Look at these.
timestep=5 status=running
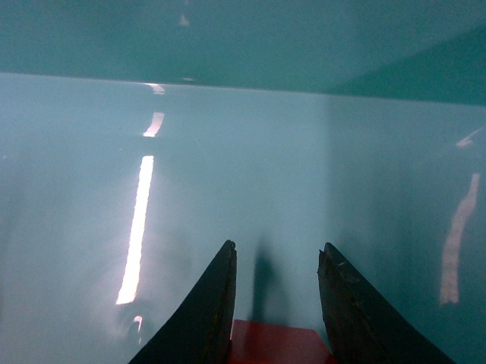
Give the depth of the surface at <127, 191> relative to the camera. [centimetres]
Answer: 12.7
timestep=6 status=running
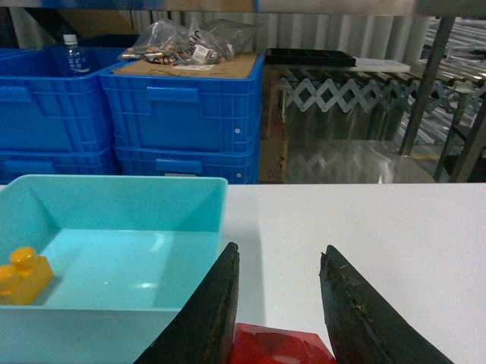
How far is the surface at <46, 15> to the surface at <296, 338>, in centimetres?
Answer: 166.6
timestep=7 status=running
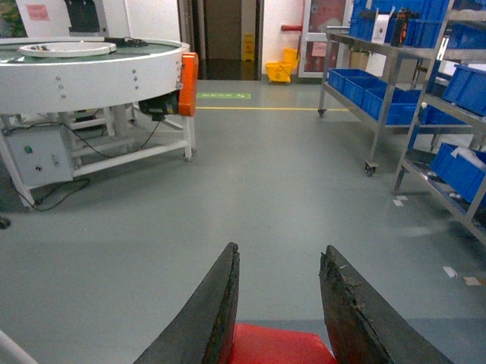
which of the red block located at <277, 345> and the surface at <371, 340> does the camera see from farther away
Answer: red block located at <277, 345>
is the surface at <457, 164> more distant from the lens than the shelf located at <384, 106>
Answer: no
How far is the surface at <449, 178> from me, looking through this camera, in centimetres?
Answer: 172.1
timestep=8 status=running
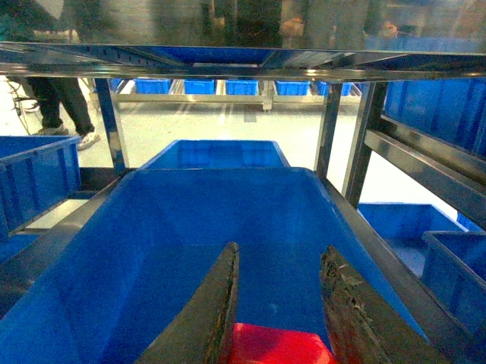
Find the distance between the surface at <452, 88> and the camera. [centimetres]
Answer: 66.3
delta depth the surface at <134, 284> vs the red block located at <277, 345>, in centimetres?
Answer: 41.8
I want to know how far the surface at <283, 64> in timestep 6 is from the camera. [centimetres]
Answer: 154.1
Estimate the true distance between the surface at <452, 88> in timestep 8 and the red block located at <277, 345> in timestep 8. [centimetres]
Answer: 78.1
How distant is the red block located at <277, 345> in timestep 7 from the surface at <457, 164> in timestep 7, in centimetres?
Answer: 196.5
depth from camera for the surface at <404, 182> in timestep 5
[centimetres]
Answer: 12.3
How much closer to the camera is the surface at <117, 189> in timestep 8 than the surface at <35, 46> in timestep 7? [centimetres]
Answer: 175.9
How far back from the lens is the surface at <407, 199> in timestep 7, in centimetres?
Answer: 206.1
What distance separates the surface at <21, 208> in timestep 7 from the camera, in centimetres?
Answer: 191.2
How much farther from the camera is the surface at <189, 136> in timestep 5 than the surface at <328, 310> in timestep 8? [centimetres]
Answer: 3.7
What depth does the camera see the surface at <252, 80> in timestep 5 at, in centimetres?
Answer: 12.4
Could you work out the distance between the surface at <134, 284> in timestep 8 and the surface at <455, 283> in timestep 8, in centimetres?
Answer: 64.1
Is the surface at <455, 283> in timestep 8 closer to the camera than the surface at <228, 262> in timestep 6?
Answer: no
